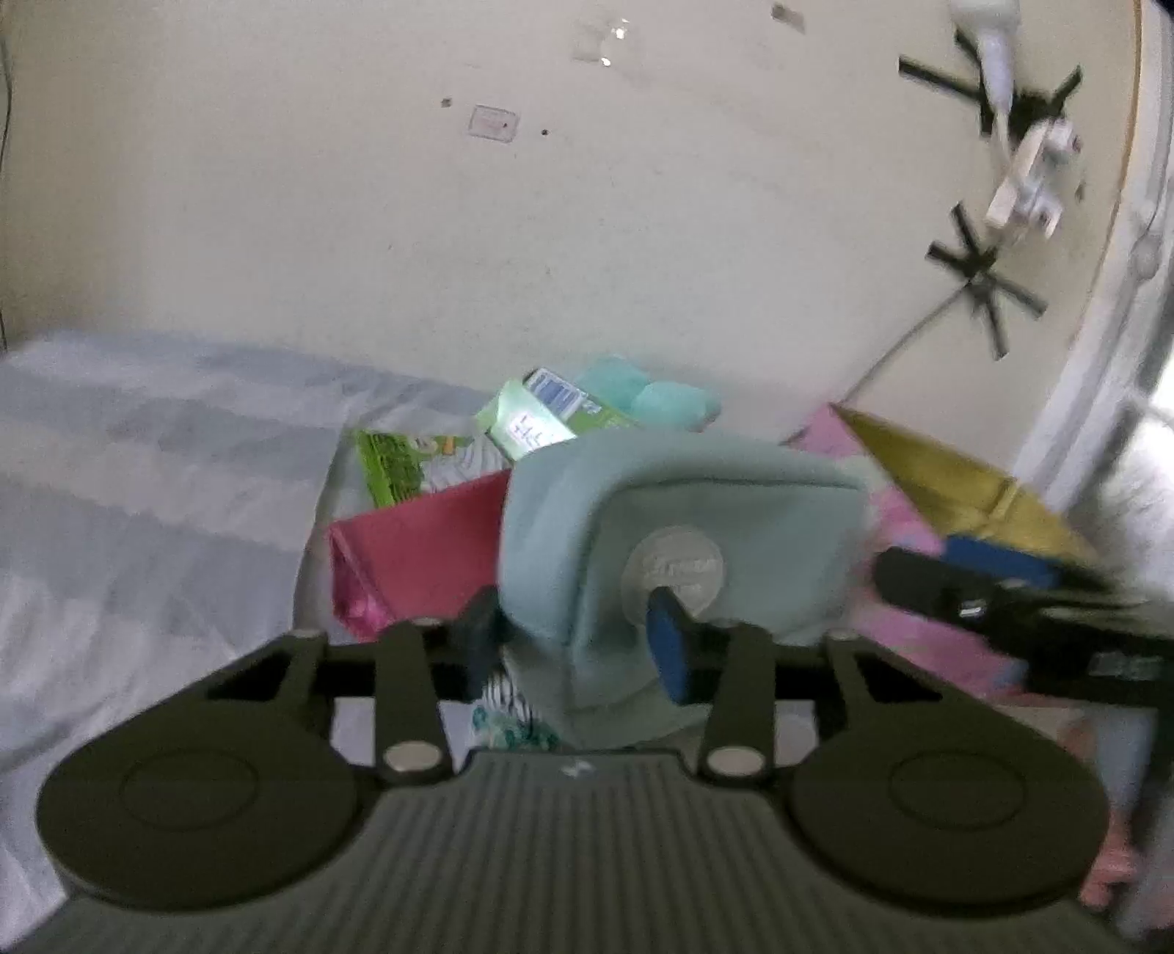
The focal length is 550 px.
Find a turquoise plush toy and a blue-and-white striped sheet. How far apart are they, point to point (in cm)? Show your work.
Turquoise plush toy: at (666, 405), depth ≈ 36.3 cm
Blue-and-white striped sheet: at (165, 488), depth ≈ 24.0 cm
Offset in the image plane ≈ 29.1 cm
Depth offset = 36.3 − 24.0 = 12.3 cm
Straight-line distance = √(offset in the image plane² + depth offset²) = √(29.1² + 12.3²) = 31.6 cm
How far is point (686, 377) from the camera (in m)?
0.468
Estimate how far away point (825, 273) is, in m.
0.422
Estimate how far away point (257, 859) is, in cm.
4.0
